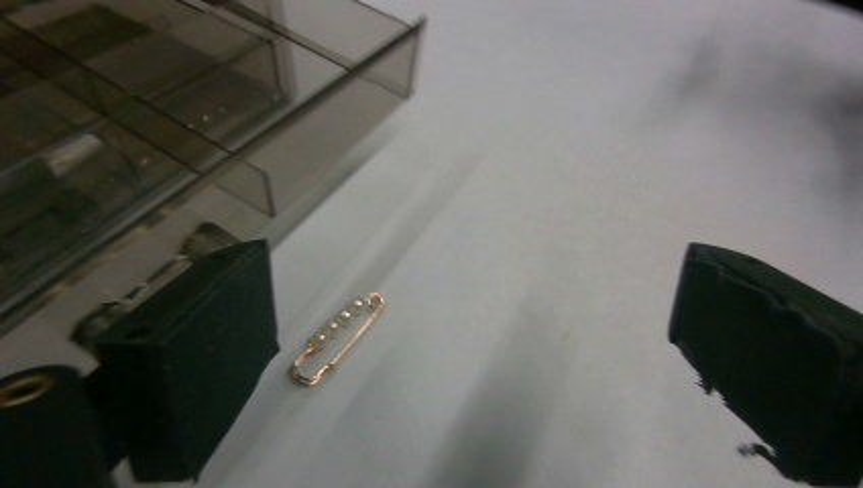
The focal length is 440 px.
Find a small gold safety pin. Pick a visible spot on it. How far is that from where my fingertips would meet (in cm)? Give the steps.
Where the fingertips would meet: pixel (469, 273), depth: about 11.4 cm
Small gold safety pin: pixel (363, 308), depth: about 15.0 cm
Forward = object depth - fingertip depth = 15.0 - 11.4 = 3.6 cm
Right of the fingertips: about -3.3 cm
Down from the fingertips: about 1.4 cm
Straight-line distance = sqrt(forward^2 + right^2 + down^2) = sqrt(3.6^2 + (-3.3)^2 + 1.4^2) = 5.1 cm
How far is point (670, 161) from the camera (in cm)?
21.9
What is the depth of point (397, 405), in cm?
13.2
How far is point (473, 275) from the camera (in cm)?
16.4
